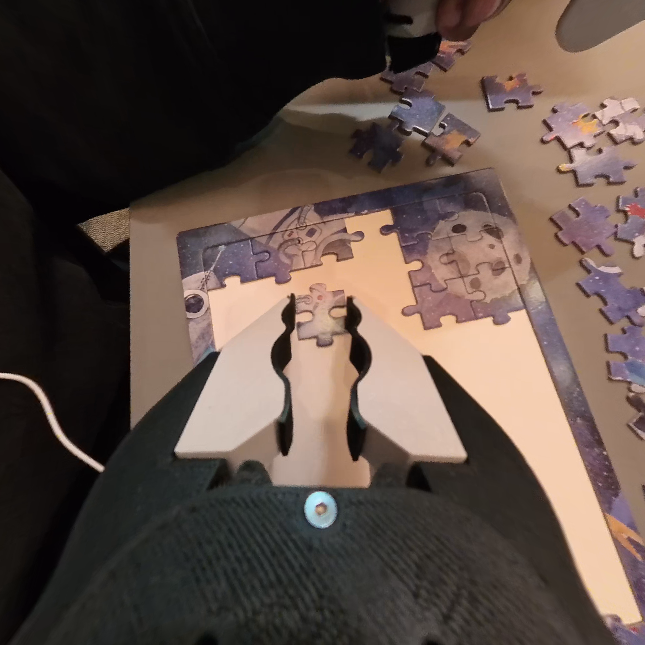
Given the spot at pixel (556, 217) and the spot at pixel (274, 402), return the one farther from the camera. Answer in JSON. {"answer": "spot at pixel (556, 217)"}
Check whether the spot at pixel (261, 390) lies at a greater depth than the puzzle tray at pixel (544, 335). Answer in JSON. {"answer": false}
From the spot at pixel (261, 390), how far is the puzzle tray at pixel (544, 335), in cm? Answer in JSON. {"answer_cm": 17.3}
